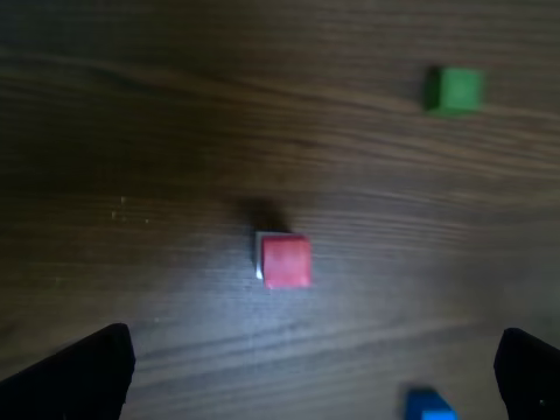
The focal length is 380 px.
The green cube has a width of 3.5 centimetres.
